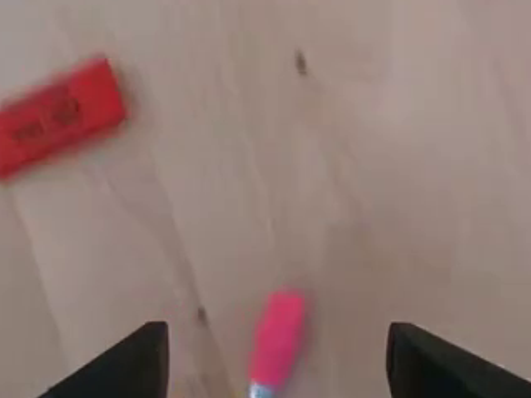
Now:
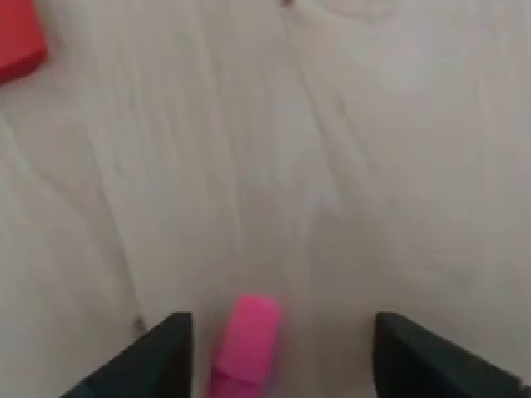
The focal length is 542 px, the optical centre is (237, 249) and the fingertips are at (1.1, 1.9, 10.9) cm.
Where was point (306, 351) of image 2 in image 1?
[325, 330]
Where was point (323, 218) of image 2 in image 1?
[336, 230]
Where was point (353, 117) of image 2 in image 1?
[356, 153]
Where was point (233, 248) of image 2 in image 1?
[269, 255]
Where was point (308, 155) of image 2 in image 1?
[322, 185]
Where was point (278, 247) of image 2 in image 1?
[303, 253]
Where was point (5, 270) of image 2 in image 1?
[104, 275]
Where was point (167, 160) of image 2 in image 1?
[217, 192]
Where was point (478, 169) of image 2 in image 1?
[447, 193]
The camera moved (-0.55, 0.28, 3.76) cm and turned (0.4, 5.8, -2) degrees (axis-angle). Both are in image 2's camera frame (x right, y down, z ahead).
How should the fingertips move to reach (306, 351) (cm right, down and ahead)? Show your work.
In image 1: (325, 330)
Lens distortion: small
With the camera's turn undone = (325, 330) rotated by (-0.4, -5.8, 2) degrees = (267, 335)
Parallax in x = 267 - 306 = -39 px
Pixels from centre = 267 - 237 = 30 px
Depth = (focal length * move right - pixels from centre * move ahead) / parallax = (542 * (-0.55) - 30 * 3.76) / (-39) = (-298.1 - 112.8) / (-39) = -410.9 / (-39) = 10.5 cm
Right of the camera = (x - centre x) * depth / focal length = (306 - 237) * 10.5 / 542 = 1.3 cm
Down from the camera = (y - centre y) * depth / focal length = (351 - 249) * 10.5 / 542 = 2.0 cm
Offset = (right, down, depth) - fingertips = (1.3, 2.0, 10.5) - (1.1, 1.9, 10.9) = (0.2, 0.1, -0.4) cm
Is that point where the fingertips would close? yes
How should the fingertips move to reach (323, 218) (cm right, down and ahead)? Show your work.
In image 1: (336, 230)
Lens distortion: small
With the camera's turn undone = (336, 230) rotated by (-0.4, -5.8, 2) degrees = (281, 236)
Parallax in x = 281 - 323 = -42 px
Pixels from centre = 281 - 237 = 44 px
Depth = (focal length * move right - pixels from centre * move ahead) / parallax = (542 * (-0.55) - 44 * 3.76) / (-42) = (-298.1 - 165.44) / (-42) = -463.54 / (-42) = 11.0 cm
Right of the camera = (x - centre x) * depth / focal length = (323 - 237) * 11.0 / 542 = 1.7 cm
Down from the camera = (y - centre y) * depth / focal length = (218 - 249) * 11.0 / 542 = -0.6 cm
Offset = (right, down, depth) - fingertips = (1.7, -0.6, 11.0) - (1.1, 1.9, 10.9) = (0.6, -2.5, 0.1) cm
Is that point where the fingertips would close? no
